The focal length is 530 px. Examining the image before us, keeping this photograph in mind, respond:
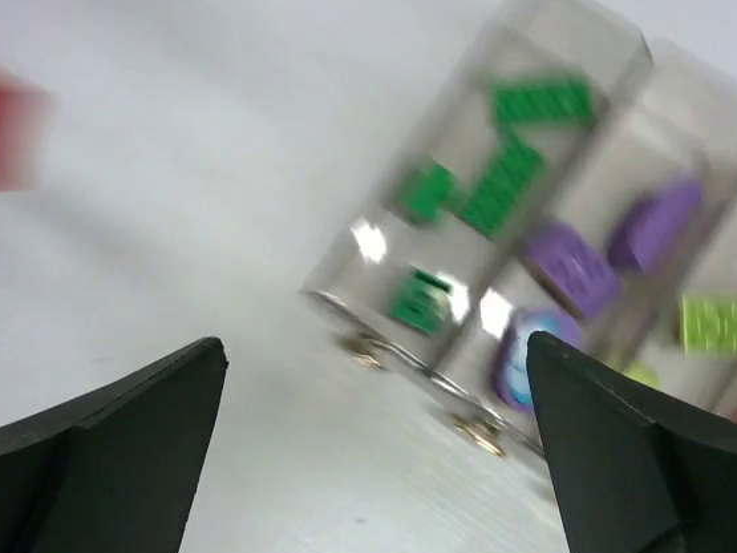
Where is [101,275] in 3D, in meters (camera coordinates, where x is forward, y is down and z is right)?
(0.350, 0.000, -0.175)

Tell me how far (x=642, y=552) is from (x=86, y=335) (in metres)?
0.350

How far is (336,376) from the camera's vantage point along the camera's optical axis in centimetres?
32.7

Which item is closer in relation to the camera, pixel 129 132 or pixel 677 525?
pixel 677 525

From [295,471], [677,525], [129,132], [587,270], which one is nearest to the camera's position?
[677,525]

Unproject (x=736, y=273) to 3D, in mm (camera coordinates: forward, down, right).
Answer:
(307, -2, 225)

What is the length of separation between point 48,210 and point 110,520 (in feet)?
1.076

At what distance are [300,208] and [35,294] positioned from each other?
18.6cm

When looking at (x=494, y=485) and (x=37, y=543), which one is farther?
(x=494, y=485)

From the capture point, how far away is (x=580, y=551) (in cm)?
10.7

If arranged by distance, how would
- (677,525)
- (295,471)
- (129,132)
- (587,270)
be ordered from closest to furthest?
(677,525), (587,270), (295,471), (129,132)

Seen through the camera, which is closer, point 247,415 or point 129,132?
point 247,415

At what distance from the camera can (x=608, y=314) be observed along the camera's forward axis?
1.016 feet

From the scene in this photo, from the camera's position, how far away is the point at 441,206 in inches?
12.87

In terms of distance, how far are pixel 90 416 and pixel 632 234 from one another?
11.67 inches

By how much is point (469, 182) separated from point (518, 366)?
0.384 feet

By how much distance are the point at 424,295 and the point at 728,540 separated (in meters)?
0.266

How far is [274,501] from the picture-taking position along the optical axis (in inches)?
12.70

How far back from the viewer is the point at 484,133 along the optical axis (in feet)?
1.087

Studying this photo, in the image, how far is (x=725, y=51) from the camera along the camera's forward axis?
1.052 ft

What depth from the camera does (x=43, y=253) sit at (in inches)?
14.01

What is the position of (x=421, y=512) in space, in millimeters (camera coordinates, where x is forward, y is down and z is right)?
(313, 142, 32)

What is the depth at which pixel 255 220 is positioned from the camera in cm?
34.3
